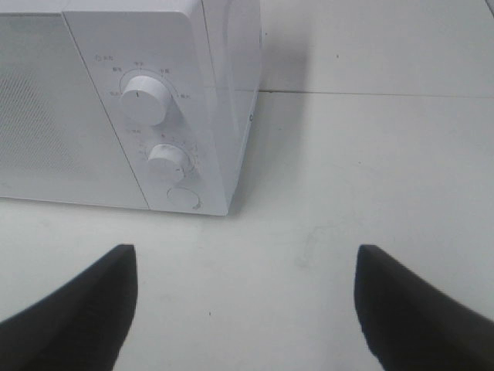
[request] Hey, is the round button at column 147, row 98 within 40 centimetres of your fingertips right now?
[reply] Yes
